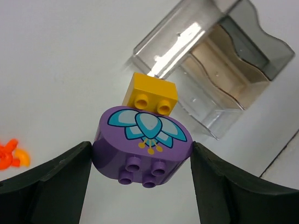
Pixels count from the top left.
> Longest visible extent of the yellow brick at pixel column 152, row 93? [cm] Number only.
3.5
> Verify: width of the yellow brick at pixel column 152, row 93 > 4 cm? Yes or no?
No
